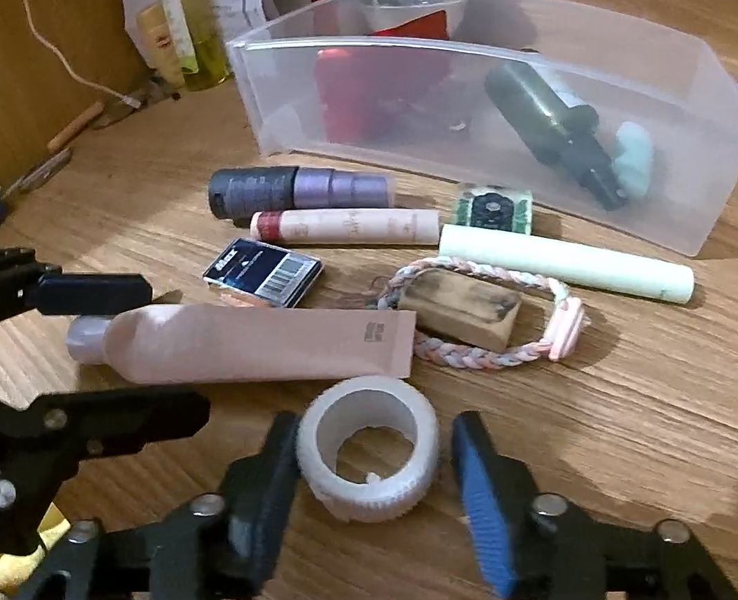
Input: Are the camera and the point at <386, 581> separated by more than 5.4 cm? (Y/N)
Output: Y
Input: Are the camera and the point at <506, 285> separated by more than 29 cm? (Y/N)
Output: N
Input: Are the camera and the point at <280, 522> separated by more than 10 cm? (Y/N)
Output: N
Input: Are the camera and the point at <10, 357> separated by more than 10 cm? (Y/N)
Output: Y
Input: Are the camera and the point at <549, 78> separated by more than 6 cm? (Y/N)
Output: Y
